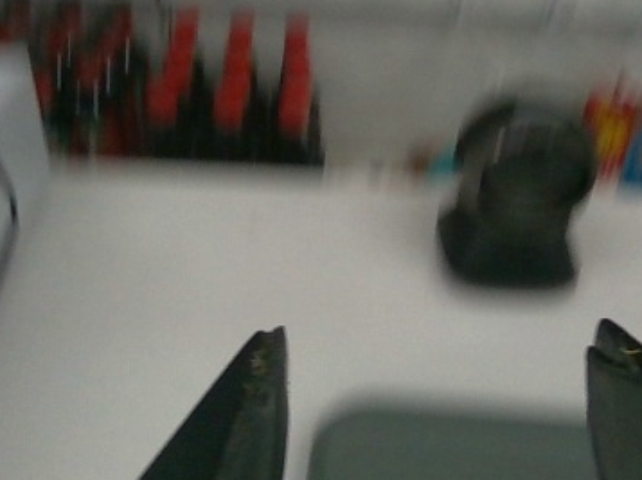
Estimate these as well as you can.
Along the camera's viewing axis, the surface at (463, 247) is 0.483m out.
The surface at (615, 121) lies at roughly 0.940m from the camera.
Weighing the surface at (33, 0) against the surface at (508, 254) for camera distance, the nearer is the surface at (508, 254).
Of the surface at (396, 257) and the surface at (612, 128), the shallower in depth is the surface at (396, 257).
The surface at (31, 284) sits 0.477m from the camera.
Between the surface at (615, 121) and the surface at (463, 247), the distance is 0.571m.
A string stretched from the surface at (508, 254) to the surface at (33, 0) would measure 0.728m.
